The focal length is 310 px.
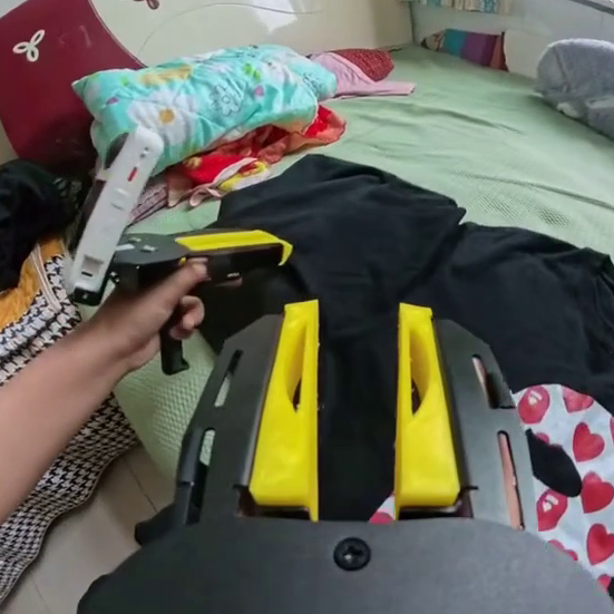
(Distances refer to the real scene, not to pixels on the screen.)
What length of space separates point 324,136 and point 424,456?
2.067ft

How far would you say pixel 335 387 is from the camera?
256mm

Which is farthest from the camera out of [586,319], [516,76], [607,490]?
[516,76]

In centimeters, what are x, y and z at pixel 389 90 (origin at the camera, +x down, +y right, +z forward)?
(-57.9, 19.7, 69.4)

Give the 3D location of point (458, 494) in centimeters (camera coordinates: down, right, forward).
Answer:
(4.1, 3.1, 5.4)

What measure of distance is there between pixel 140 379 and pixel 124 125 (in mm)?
353

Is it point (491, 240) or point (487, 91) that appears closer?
point (491, 240)

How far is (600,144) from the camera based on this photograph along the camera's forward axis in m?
0.466

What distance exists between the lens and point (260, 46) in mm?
569

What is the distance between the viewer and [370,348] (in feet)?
0.867

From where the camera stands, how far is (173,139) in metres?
0.420

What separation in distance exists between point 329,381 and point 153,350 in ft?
0.471

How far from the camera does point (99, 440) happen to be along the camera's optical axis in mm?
555

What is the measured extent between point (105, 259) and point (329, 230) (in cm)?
23.8

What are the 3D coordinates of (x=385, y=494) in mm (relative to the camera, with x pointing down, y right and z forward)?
(141, 54, 202)

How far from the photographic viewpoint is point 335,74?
28.41 inches

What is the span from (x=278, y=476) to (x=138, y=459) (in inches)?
31.92

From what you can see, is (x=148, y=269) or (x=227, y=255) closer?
(x=148, y=269)

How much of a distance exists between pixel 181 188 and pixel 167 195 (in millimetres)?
26

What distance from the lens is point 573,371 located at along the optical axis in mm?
209

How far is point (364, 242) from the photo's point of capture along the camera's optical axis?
331mm

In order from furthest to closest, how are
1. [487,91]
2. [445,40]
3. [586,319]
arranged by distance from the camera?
[445,40] → [487,91] → [586,319]
